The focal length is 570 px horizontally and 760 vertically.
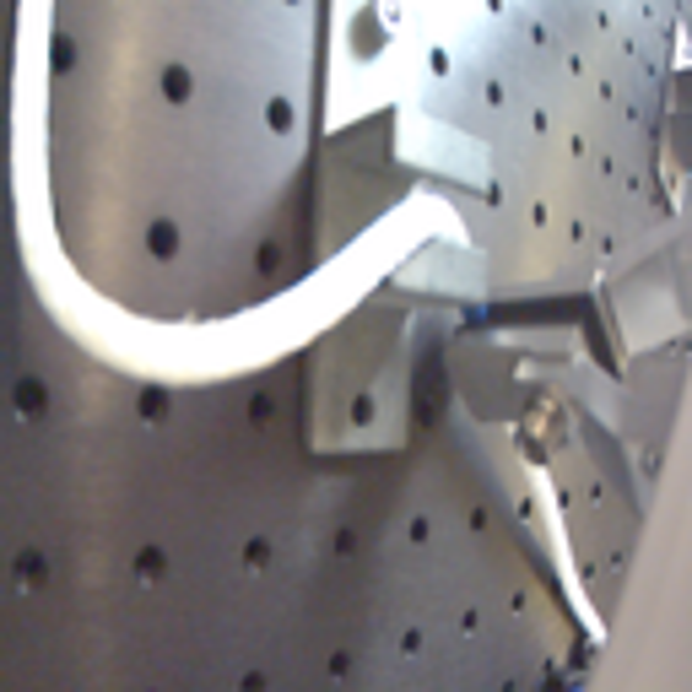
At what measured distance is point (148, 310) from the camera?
4.19 inches

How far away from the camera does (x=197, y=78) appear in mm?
110

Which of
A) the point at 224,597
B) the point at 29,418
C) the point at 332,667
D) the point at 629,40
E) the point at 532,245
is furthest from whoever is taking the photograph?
the point at 629,40

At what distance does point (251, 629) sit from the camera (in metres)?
0.121

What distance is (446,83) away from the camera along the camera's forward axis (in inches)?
6.05

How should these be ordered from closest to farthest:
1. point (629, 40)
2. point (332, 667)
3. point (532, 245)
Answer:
point (332, 667) < point (532, 245) < point (629, 40)

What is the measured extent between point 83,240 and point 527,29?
15.2 centimetres

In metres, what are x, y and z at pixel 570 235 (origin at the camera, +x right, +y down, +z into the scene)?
(0.079, -0.031, 0.194)

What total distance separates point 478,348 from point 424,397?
0.030 meters

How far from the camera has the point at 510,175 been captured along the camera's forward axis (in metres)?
0.172

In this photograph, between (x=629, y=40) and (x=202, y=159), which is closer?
(x=202, y=159)

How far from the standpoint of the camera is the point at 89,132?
0.320 feet

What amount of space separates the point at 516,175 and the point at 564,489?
0.088 m

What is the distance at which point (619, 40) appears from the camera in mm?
220

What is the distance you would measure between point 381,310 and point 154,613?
7.3 cm

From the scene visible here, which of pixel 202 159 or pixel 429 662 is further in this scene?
pixel 429 662

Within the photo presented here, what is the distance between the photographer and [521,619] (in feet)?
0.597

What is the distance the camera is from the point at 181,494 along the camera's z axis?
0.365 ft

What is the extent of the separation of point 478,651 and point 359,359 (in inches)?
3.48

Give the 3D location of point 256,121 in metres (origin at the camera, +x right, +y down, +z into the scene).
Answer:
(-0.021, -0.037, 0.119)

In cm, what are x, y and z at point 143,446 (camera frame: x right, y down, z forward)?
(-4.1, 1.4, 10.6)

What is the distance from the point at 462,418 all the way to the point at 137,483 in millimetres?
92
